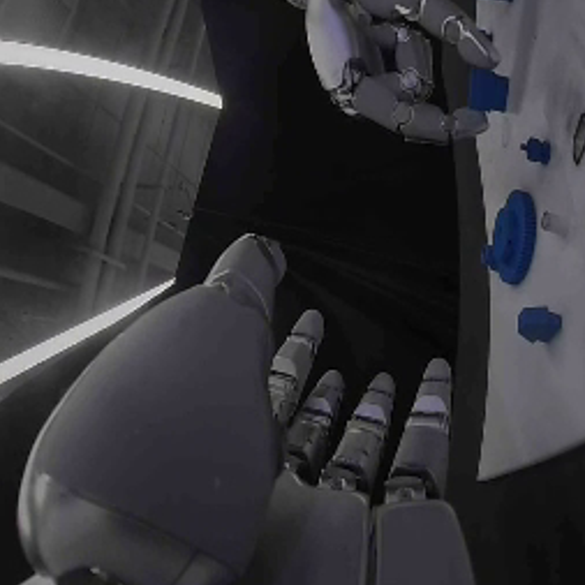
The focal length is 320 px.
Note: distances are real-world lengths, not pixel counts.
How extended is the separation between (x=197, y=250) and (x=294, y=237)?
1.578 ft

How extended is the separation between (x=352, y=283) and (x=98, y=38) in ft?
8.324

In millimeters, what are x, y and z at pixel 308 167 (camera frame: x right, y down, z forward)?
(80, -422, 1332)

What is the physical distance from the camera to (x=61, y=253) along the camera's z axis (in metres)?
1.967

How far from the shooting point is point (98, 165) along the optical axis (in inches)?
83.81

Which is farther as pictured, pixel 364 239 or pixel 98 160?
pixel 98 160

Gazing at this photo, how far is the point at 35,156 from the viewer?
1639 mm

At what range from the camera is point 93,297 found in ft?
6.583

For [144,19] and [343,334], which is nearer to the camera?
[343,334]

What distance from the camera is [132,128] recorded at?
6.917 feet

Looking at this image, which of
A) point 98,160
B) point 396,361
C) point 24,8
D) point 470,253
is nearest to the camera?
point 470,253

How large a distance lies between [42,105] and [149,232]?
1.157 meters

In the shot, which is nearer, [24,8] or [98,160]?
[24,8]

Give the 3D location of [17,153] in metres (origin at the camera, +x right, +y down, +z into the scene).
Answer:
(-1.816, -0.769, 1.509)

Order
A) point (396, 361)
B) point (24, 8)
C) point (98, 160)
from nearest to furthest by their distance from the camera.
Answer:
point (396, 361)
point (24, 8)
point (98, 160)

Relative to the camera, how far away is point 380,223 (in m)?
1.135

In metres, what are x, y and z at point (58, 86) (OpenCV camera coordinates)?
(-1.637, -1.235, 1.688)

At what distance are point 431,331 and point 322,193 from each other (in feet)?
2.004

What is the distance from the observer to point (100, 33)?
1940 mm

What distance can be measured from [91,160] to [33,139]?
0.511 metres

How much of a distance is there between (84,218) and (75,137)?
0.529 metres

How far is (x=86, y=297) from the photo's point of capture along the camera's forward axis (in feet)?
6.467

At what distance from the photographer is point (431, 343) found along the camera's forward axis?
89.5cm
